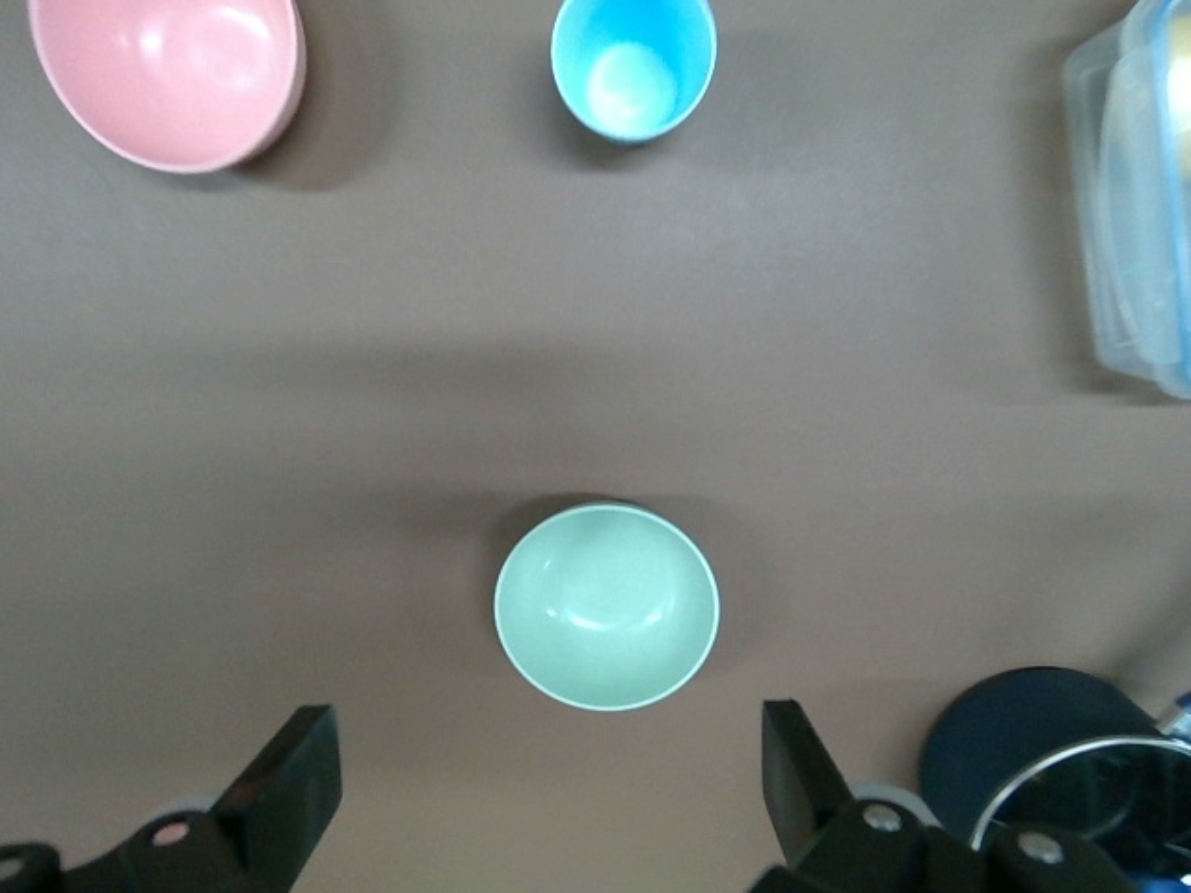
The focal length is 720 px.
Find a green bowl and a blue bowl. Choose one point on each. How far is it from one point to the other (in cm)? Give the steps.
Green bowl: at (605, 590), depth ≈ 47.9 cm
Blue bowl: at (635, 60), depth ≈ 40.1 cm
Offset in the image plane ≈ 31.2 cm
Depth offset = 47.9 - 40.1 = 7.8 cm
Straight-line distance = √(offset in the image plane² + depth offset²) = √(31.2² + 7.8²) = 32.2 cm
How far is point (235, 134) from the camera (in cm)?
40.5
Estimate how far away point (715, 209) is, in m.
0.421
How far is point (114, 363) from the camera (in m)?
0.456
